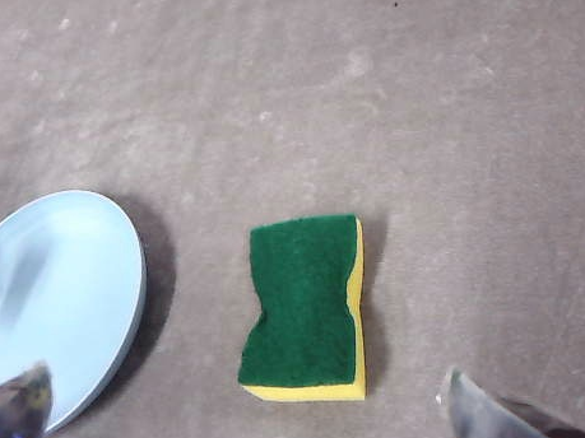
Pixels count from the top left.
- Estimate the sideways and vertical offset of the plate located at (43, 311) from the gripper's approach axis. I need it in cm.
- left 15.8 centimetres, down 11.4 centimetres
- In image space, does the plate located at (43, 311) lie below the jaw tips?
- no
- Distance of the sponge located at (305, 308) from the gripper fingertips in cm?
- 17.8 centimetres
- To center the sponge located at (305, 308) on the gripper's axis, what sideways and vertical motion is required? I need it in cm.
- right 2.9 centimetres, down 5.8 centimetres
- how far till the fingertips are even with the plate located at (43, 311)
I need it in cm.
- 28.2 centimetres
